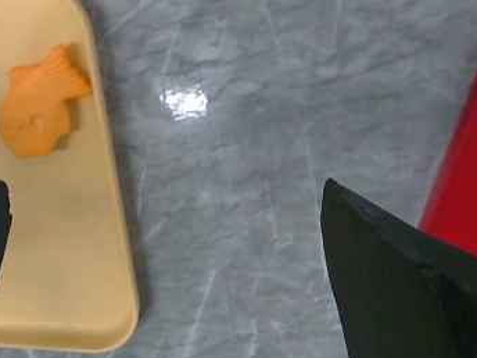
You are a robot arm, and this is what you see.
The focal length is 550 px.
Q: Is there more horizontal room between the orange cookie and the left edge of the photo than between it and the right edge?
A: no
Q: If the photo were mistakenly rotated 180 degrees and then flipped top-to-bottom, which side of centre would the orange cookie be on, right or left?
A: right
